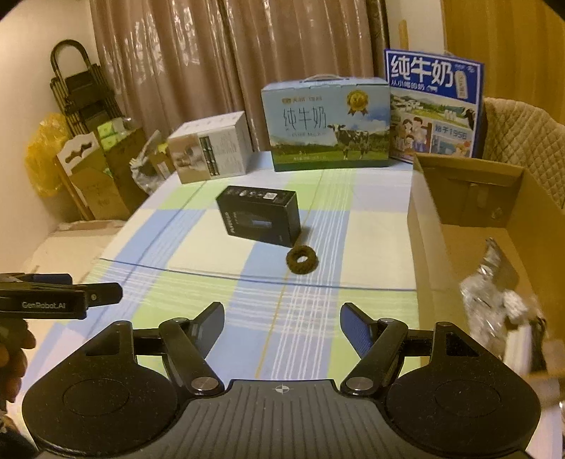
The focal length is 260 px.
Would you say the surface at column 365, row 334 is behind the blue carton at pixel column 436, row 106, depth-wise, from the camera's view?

no

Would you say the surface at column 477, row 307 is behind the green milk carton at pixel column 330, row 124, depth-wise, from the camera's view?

no

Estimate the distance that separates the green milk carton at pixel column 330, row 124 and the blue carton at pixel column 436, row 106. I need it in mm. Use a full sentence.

The 3D distance between the green milk carton at pixel column 330, row 124 and the blue carton at pixel column 436, row 106 comes to 245 millimetres.

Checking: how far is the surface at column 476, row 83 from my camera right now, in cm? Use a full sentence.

The surface at column 476, row 83 lies at roughly 34.2 centimetres from the camera.

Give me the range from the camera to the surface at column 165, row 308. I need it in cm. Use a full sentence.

The estimated depth of the surface at column 165, row 308 from the camera is 36.2 centimetres.

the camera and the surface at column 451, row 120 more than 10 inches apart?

yes

